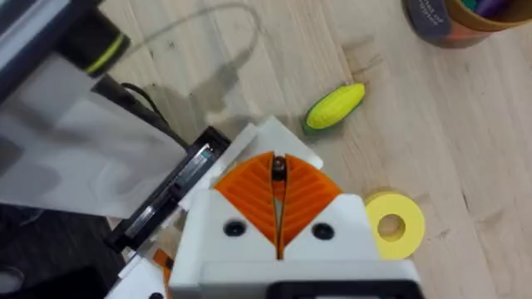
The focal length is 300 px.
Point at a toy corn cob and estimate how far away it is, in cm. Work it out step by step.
Position in the image: (334, 106)
Edges: (302, 128), (364, 87)
Apparent span = √((364 - 302)² + (128 - 87)²) = 74 px
Real span ≈ 8.8 cm
Depth = focal length · real span / apparent span = 300 · 8.8 / 74 = 35.7 cm
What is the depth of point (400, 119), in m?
0.392
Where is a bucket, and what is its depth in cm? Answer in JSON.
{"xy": [453, 21], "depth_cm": 31.5}
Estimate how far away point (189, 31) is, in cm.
37.2
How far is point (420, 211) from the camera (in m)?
0.387
